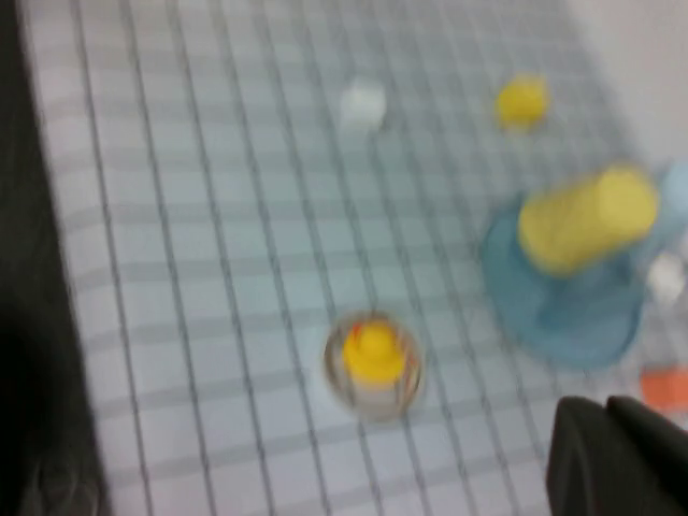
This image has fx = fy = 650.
Q: is the cup thinner than 0.09 metres across
(Y/N)
A: Y
